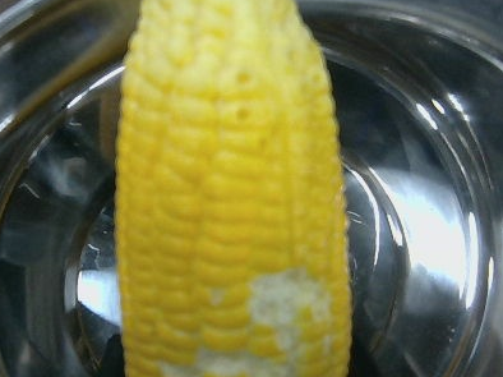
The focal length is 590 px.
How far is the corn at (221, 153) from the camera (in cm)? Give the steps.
Actual span ≈ 4.1 cm
Endpoints: (117, 159), (337, 147)
Apparent span = √((337 - 117)² + (159 - 147)²) = 220 px
Distance = focal length × actual span / apparent span = 590 × 4.1 / 220 = 11.0 cm
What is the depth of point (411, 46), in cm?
16.8
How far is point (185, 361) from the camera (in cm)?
11.4
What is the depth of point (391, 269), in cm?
23.3
